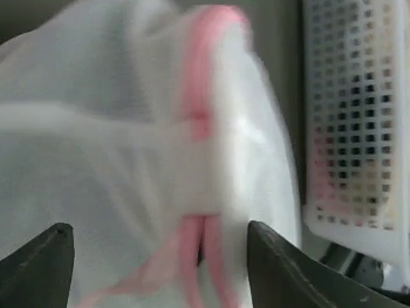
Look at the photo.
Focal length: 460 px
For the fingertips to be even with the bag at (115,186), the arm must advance 23 mm.
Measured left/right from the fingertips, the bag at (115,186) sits 16 mm to the left.
